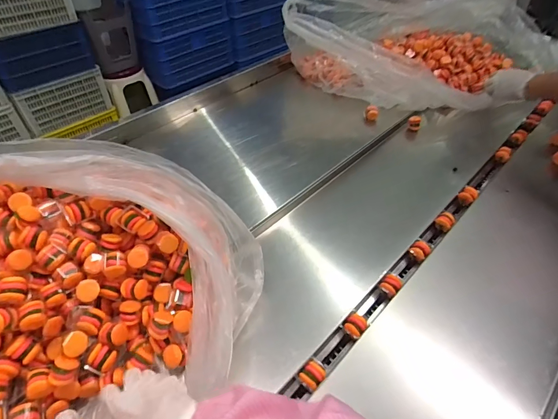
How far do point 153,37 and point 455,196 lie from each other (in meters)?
1.880

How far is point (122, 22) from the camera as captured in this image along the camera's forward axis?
1934 millimetres

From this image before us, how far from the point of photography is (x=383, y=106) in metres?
0.950

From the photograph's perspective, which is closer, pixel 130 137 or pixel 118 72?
pixel 130 137

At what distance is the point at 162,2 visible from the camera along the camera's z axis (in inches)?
74.23

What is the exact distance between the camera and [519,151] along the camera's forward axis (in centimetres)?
91.3

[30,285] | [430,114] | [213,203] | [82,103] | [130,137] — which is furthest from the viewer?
[82,103]

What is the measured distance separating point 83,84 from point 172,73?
19.58 inches

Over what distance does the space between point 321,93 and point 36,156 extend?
759mm

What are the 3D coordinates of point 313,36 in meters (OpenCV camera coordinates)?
(0.089, -0.454, 0.916)

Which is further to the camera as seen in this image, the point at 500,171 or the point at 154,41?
the point at 154,41

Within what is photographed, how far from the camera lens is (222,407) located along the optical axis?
38.9cm

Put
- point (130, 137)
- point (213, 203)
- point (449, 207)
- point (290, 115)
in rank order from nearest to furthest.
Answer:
point (213, 203), point (449, 207), point (130, 137), point (290, 115)

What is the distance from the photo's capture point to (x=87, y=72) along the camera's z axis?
6.251 feet

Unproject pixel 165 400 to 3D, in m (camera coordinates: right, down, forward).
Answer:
(-0.130, 0.217, 0.401)

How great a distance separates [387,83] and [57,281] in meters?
0.851

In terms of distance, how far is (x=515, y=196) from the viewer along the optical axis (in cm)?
79.4

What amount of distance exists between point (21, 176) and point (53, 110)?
1.693 meters

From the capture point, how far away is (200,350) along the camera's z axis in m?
0.466

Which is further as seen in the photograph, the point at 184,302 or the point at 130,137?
the point at 130,137

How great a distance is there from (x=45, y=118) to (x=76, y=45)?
16.59 inches

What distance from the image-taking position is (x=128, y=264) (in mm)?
510

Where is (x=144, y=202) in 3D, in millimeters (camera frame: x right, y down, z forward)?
(-193, -10, 502)
